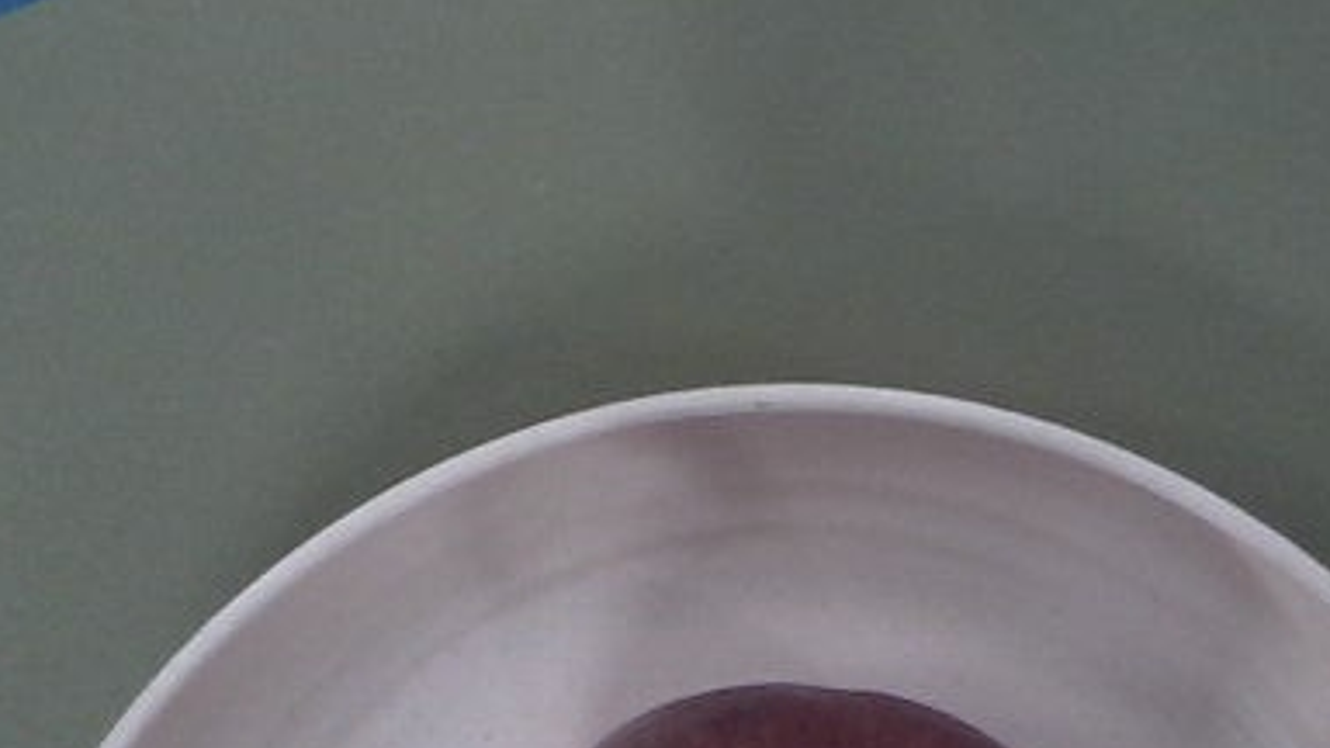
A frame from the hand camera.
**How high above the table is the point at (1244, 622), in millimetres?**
18 millimeters.

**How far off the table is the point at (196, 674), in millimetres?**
27 millimeters.

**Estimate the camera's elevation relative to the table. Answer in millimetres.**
221 millimeters.

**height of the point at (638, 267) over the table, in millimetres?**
0 millimeters.

